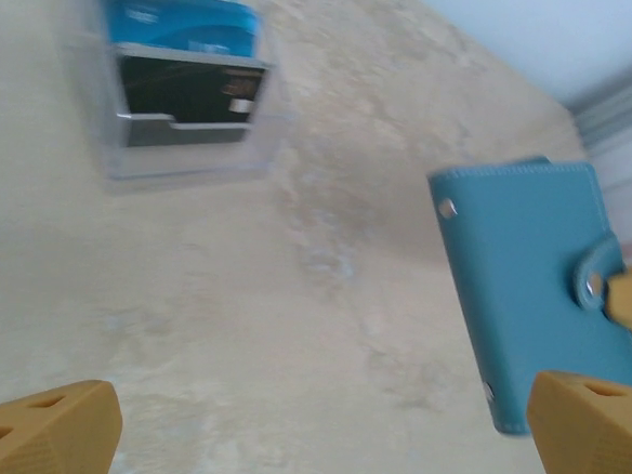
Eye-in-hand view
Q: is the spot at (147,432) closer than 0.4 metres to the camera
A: yes
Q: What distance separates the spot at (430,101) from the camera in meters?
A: 0.470 metres
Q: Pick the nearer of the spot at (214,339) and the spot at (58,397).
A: the spot at (58,397)
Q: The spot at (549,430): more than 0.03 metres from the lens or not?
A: yes
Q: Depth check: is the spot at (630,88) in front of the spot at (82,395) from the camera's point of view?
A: no
